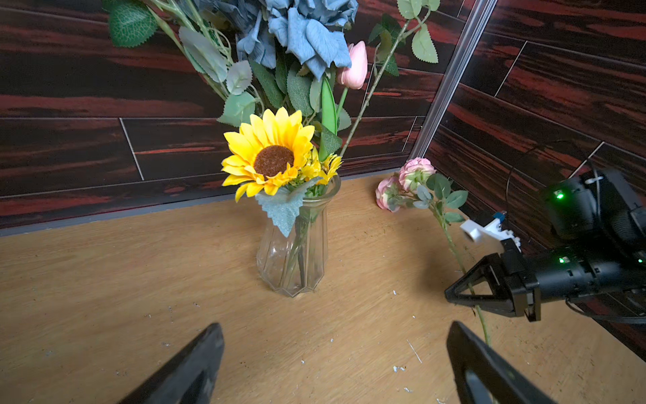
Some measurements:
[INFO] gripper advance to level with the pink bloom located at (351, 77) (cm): 22.2
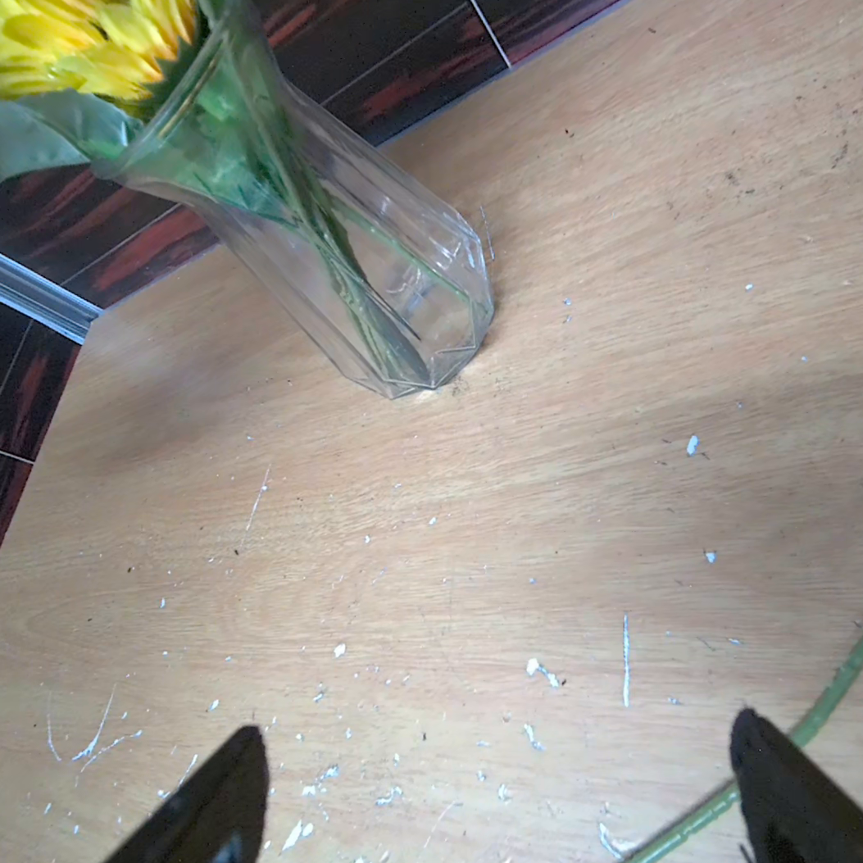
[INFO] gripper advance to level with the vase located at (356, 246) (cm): 22.2
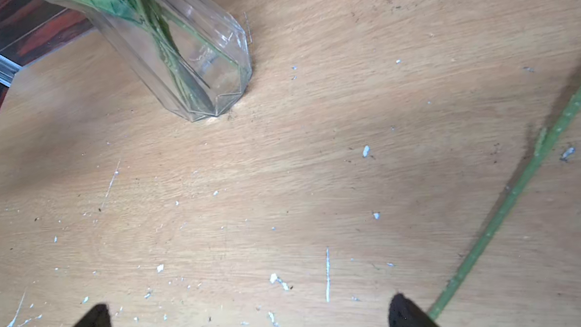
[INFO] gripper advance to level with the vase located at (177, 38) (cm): 23.0
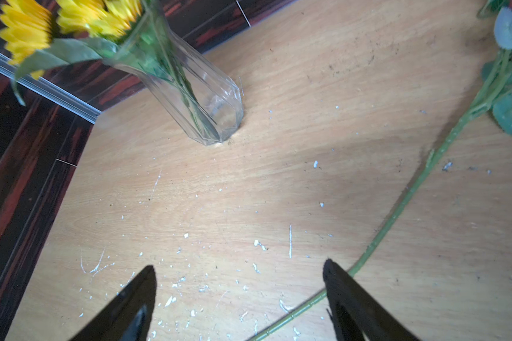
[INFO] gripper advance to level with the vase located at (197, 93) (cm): 22.3
